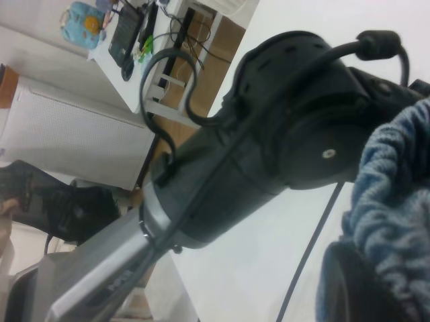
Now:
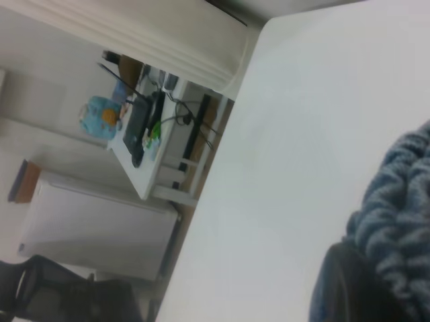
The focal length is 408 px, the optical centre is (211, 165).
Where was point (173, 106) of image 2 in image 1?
[168, 22]
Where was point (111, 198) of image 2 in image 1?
[92, 109]
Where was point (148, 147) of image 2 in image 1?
[140, 61]
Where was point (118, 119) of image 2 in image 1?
[101, 28]
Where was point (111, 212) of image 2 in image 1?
[92, 124]
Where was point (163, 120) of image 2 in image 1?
[157, 35]
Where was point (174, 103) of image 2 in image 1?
[169, 19]
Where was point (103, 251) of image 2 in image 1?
[84, 160]
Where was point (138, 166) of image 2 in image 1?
[127, 79]
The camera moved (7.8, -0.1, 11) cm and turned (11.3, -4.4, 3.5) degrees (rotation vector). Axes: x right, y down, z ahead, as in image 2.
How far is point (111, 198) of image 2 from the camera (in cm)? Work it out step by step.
Same point in image 1: (92, 109)
Lens distortion: small
Without the rotation = (92, 109) rotated by (-11.3, 4.4, -3.5) degrees = (125, 196)
Shift in x = 125 - 111 = 14 px
Pixels from centre = 125 - 211 = -86 px
Depth = (focal length × move right - pixels from centre × move ahead) / shift = (408 × 7.8 - (-86) × 11) / 14 = (3182.4 - (-946)) / 14 = 4128.4 / 14 = 294.9 cm
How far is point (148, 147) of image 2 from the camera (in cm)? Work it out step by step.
Same point in image 1: (140, 61)
Lens distortion: small
Without the rotation = (140, 61) rotated by (-11.3, 4.4, -3.5) degrees = (170, 148)
Shift in x = 170 - 148 = 22 px
Pixels from centre = 170 - 211 = -41 px
Depth = (focal length × move right - pixels from centre × move ahead) / shift = (408 × 7.8 - (-41) × 11) / 22 = (3182.4 - (-451)) / 22 = 3633.4 / 22 = 165.2 cm
